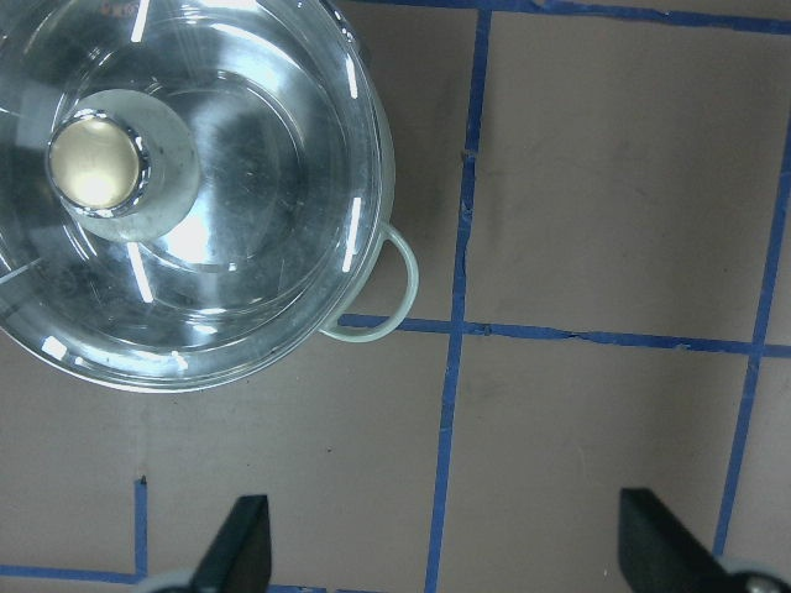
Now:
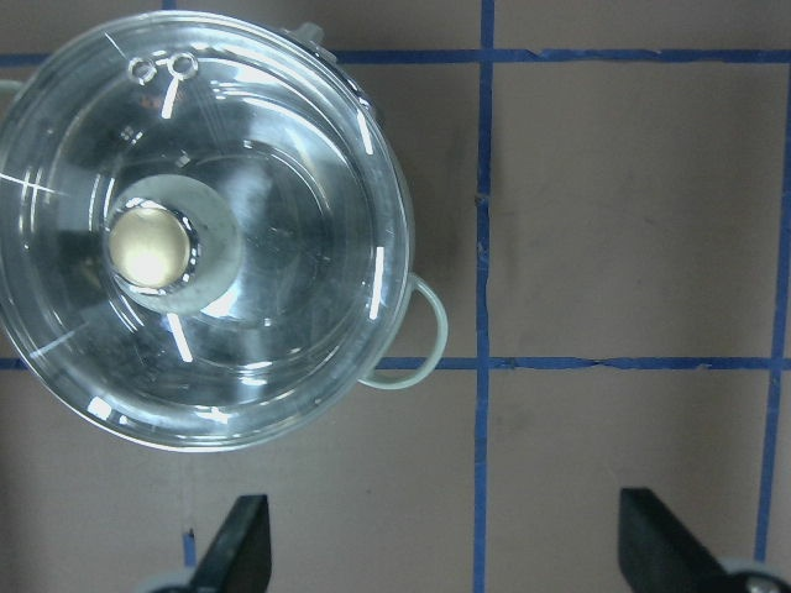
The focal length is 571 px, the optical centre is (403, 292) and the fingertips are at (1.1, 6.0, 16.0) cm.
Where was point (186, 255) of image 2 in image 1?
[135, 176]
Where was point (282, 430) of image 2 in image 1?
[238, 375]
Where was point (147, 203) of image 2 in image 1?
[96, 115]
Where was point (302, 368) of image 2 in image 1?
[264, 315]
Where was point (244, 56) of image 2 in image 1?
out of view
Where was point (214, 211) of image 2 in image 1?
[171, 133]
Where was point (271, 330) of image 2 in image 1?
[235, 275]
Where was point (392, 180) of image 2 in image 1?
[370, 119]
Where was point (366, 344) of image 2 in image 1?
[330, 291]
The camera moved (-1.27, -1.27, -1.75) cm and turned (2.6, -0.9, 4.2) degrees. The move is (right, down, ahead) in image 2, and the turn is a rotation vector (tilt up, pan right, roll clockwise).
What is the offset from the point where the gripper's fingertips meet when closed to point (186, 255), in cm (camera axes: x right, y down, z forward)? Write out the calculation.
Match in image 1: (135, 176)
Lens distortion: small
Without the rotation = (135, 176) rotated by (-2.6, 0.9, -4.2) degrees = (141, 223)
Shift in x = 141 - 186 = -45 px
Pixels from centre = 141 - 403 = -262 px
Depth = (focal length * move right - pixels from centre * move ahead) / shift = (571 * (-1.27) - (-262) * (-1.75)) / (-45) = (-725.17 - 458.5) / (-45) = -1183.67 / (-45) = 26.3 cm
Right of the camera = (x - centre x) * depth / focal length = (186 - 403) * 26.3 / 571 = -10.0 cm
Down from the camera = (y - centre y) * depth / focal length = (255 - 292) * 26.3 / 571 = -1.7 cm
From the fingertips = (right, down, depth) - fingertips = (-10.0, -1.7, 26.3) - (1.1, 6.0, 16.0) = (-11.1, -7.7, 10.3) cm
Between the fingers? no
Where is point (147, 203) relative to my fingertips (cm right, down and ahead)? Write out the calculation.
Match in image 1: (96, 115)
Lens distortion: small
Without the rotation = (96, 115) rotated by (-2.6, 0.9, -4.2) degrees = (100, 166)
Shift in x = 100 - 147 = -47 px
Pixels from centre = 100 - 403 = -303 px
Depth = (focal length * move right - pixels from centre * move ahead) / shift = (571 * (-1.27) - (-303) * (-1.75)) / (-47) = (-725.17 - 530.25) / (-47) = -1255.42 / (-47) = 26.7 cm
Right of the camera = (x - centre x) * depth / focal length = (147 - 403) * 26.7 / 571 = -12.0 cm
Down from the camera = (y - centre y) * depth / focal length = (203 - 292) * 26.7 / 571 = -4.2 cm
From the fingertips = (right, down, depth) - fingertips = (-12.0, -4.2, 26.7) - (1.1, 6.0, 16.0) = (-13.1, -10.2, 10.7) cm
Between the fingers? no
